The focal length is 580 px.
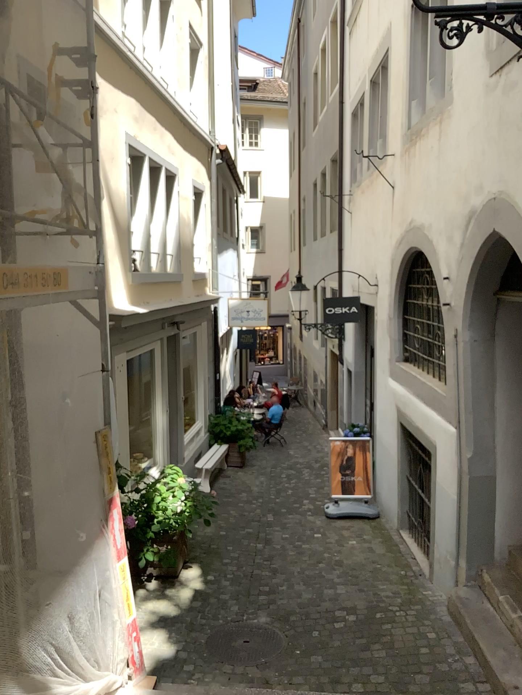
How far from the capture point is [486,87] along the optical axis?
4.24 metres

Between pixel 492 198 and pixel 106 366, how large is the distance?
10.1ft

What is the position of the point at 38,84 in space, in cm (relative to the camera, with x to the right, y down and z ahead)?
(-109, -127, 280)

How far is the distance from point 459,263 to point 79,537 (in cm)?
354

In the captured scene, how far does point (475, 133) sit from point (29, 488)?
4.01m

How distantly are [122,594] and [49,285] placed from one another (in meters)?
2.45

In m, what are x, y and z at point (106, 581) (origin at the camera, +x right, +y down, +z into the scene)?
(-1.01, 1.53, 3.74)

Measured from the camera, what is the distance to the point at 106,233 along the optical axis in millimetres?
3887

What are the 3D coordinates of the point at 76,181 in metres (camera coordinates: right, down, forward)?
(-1.04, -0.92, 3.22)

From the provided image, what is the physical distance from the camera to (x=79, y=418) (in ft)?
11.2

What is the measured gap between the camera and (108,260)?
3932mm

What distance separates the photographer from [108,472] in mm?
4039

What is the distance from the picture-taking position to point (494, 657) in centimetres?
424

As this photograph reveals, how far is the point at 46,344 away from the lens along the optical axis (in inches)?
113

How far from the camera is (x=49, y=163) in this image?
2.89m

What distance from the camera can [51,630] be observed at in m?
2.87
